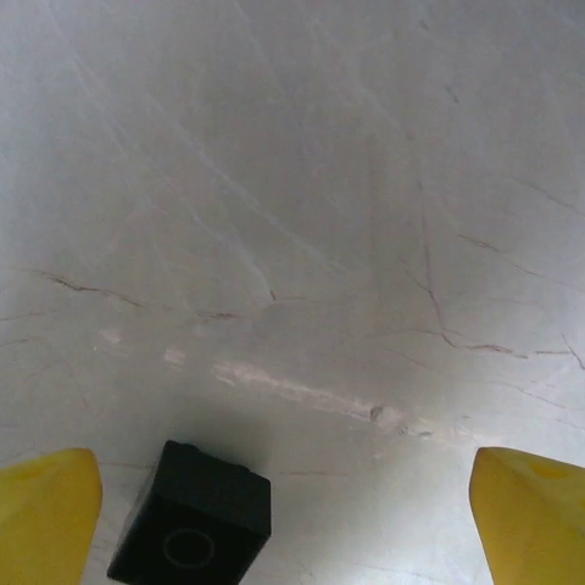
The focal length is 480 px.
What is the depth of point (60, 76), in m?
0.103
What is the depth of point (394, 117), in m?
0.108
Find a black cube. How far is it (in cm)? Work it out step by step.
Position in the image: (199, 529)
Edges: (137, 505), (255, 555)
Size in the image = √((255 − 137)² + (555 − 505)²) = 128 px
Physical size ≈ 3.2 cm
Distance = focal length × physical size ÷ size in the image = 480 × 3.2 ÷ 128 = 12.0 cm
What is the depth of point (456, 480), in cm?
14.2
